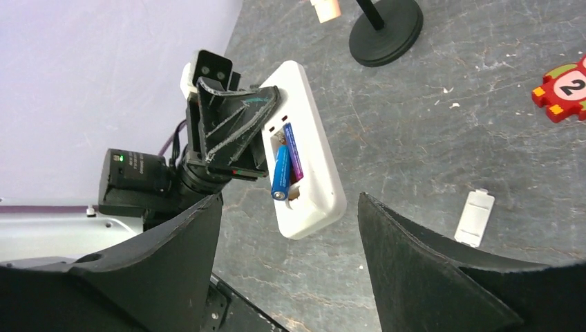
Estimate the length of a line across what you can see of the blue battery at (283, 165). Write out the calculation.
Physical size ~ 3.7 cm
Edge pixels: (278, 200), (286, 146)
Apparent size = sqrt((286 - 278)**2 + (200 - 146)**2) = 55 px
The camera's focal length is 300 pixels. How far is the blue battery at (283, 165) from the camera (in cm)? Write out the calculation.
Distance = focal length * physical size / apparent size = 300 * 3.7 / 55 = 20.2 cm
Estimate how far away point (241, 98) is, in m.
0.244
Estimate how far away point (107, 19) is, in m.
0.658
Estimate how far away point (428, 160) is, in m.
0.365
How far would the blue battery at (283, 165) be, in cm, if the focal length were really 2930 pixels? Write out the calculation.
Distance = focal length * physical size / apparent size = 2930 * 3.7 / 55 = 197.1 cm
